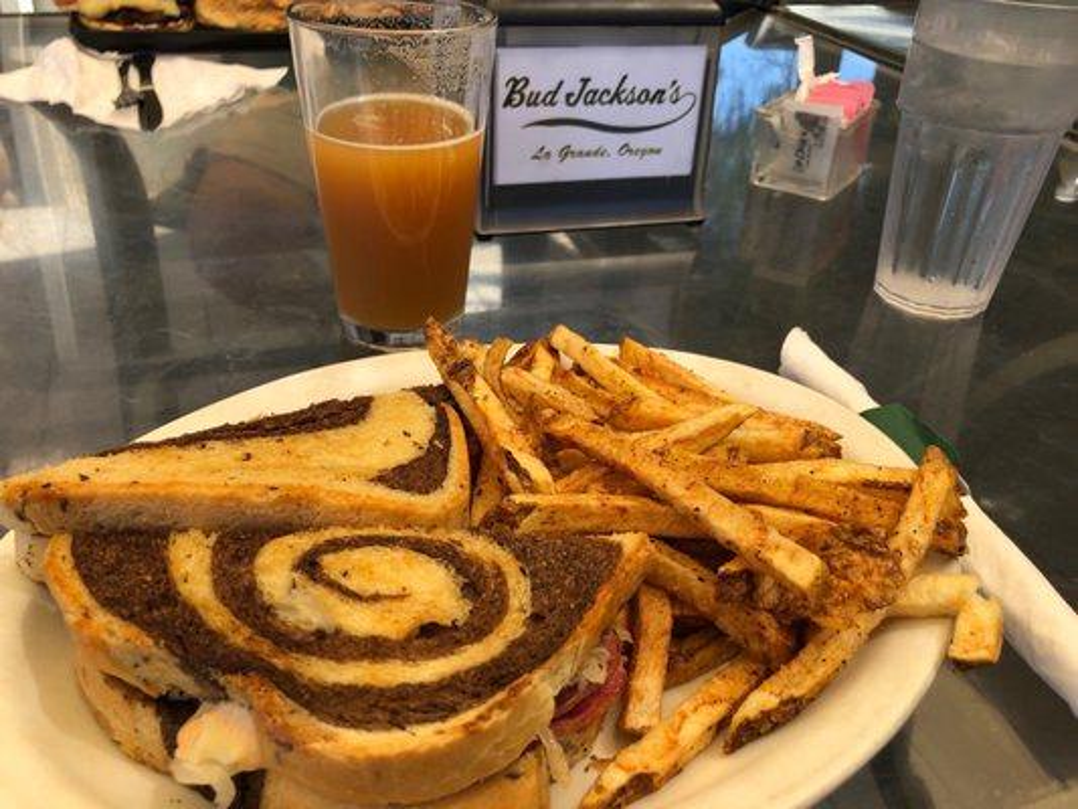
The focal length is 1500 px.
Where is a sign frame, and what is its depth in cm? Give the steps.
Pixel: (601, 193)
Edges: (498, 233), (719, 27)
Apparent size = sqrt((719 - 498)^2 + (233 - 27)^2) = 302 px
Physical size ≈ 16.1 cm
Depth = focal length * physical size / apparent size = 1500 * 16.1 / 302 = 80.0 cm
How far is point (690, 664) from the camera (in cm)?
52.5
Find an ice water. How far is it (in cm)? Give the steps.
Pixel: (955, 213)
Edges: (913, 310), (994, 134)
Apparent size = sqrt((994 - 913)^2 + (310 - 134)^2) = 194 px
Physical size ≈ 9.5 cm
Depth = focal length * physical size / apparent size = 1500 * 9.5 / 194 = 73.5 cm
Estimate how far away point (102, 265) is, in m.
0.78
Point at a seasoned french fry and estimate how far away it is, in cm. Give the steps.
Pixel: (856, 634)
Edges: (735, 747), (953, 472)
Apparent size = sqrt((953 - 735)^2 + (747 - 472)^2) = 351 px
Physical size ≈ 11.7 cm
Depth = focal length * physical size / apparent size = 1500 * 11.7 / 351 = 50.0 cm
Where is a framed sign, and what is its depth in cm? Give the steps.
Pixel: (599, 120)
Edges: (478, 219), (721, 21)
Apparent size = sqrt((721 - 478)^2 + (219 - 21)^2) = 313 px
Physical size ≈ 16.1 cm
Depth = focal length * physical size / apparent size = 1500 * 16.1 / 313 = 77.2 cm
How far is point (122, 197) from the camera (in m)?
0.85
